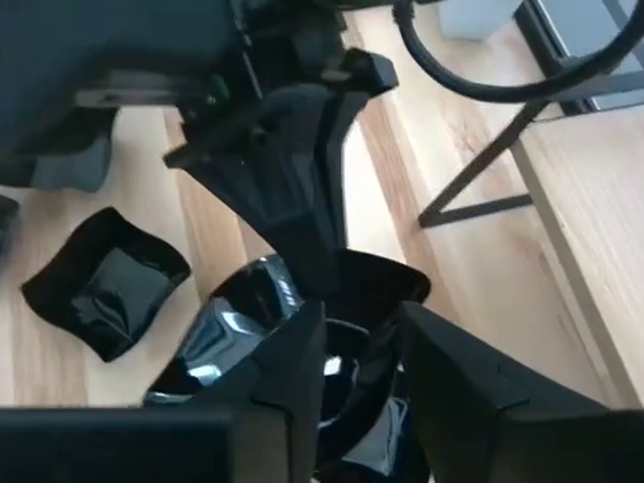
- What does the glossy black dish at x=98, y=293 measure across?
- approximately 8.0 cm
- What is the depth value of the glossy black dish at x=98, y=293?
- approximately 31.6 cm
